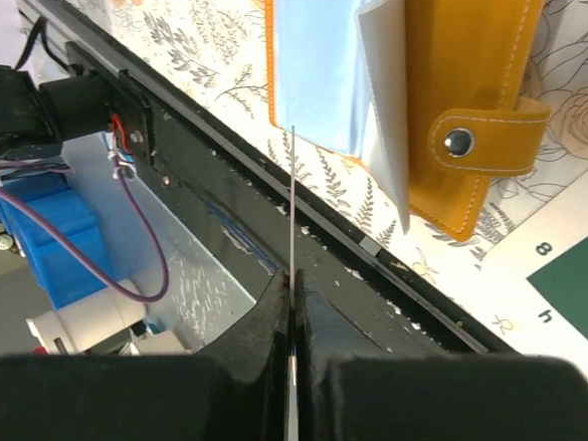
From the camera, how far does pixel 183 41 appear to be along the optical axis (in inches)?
13.32

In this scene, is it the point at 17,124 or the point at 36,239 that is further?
the point at 36,239

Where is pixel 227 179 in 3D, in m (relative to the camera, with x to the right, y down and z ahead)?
(-0.056, -0.035, 0.366)

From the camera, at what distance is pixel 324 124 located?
0.242 meters

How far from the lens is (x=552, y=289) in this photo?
0.615 feet

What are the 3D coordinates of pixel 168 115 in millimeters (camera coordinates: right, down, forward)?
(-116, -98, 402)

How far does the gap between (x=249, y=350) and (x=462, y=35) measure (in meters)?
0.137

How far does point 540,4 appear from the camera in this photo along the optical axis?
132 mm

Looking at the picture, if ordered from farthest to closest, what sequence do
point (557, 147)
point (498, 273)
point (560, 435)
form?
point (498, 273) > point (557, 147) > point (560, 435)

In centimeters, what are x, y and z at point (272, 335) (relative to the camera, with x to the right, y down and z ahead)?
(-0.4, 2.3, 8.8)

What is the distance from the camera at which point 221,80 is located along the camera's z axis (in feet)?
1.048

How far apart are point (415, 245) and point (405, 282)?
31mm

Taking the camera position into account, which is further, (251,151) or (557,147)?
(251,151)

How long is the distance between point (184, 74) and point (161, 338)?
17.33 inches

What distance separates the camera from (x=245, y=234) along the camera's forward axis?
0.379 m

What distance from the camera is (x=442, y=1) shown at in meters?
0.158

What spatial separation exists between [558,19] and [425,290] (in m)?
0.149

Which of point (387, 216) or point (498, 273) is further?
point (387, 216)

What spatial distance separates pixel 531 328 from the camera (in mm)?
202

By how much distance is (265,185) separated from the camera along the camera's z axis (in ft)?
1.092

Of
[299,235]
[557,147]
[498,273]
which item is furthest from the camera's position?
[299,235]

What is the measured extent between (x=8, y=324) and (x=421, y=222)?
7.944 feet

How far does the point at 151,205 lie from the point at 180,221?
0.233 ft
